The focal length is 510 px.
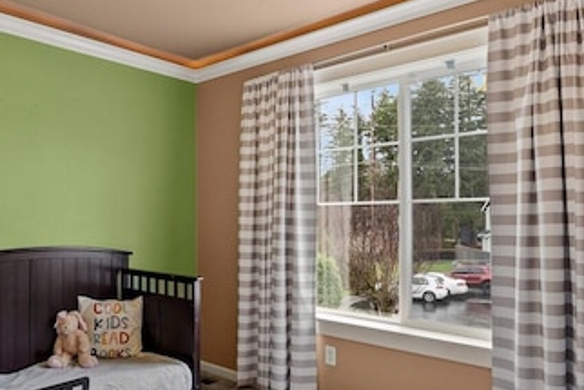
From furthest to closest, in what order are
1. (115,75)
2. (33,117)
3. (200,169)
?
(200,169) → (115,75) → (33,117)

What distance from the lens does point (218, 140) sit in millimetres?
3901

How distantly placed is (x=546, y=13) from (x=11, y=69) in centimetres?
273

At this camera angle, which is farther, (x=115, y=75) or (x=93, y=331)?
(x=115, y=75)

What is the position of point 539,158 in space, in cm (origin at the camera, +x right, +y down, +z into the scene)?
(106, -15, 253)

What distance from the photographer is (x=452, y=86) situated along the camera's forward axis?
3.08 meters

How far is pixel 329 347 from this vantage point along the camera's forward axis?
10.8ft

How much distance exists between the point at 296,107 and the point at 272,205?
651mm

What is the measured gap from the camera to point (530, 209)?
8.45 ft

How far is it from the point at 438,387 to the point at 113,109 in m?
2.61

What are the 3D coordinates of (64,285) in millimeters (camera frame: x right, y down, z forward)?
(-1414, 564, 2941)

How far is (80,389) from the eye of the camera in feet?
7.41

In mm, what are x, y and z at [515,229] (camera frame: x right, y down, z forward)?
(1010, 169, 2625)

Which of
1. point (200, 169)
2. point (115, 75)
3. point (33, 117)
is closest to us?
point (33, 117)

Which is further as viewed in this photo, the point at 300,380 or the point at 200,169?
the point at 200,169

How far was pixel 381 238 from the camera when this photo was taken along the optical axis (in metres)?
3.29

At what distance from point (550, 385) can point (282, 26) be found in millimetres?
2369

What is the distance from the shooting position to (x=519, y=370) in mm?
2528

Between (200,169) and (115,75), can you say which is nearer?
(115,75)

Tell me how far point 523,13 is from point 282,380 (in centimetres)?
239

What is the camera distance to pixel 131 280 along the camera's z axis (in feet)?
10.8

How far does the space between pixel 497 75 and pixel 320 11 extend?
1.03 m

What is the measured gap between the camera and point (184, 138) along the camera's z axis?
3.93 meters
